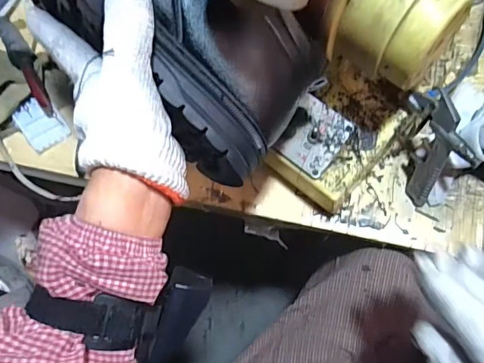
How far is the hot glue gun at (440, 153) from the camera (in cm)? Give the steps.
Edge pixels: (420, 93), (419, 207)
Physical size ≈ 12.4 cm
Size in the image = √((420 - 419)² + (207 - 93)²) = 114 px
Focal length ≈ 420 px
Distance from the camera = focal length · physical size / size in the image = 420 · 12.4 / 114 = 45.7 cm
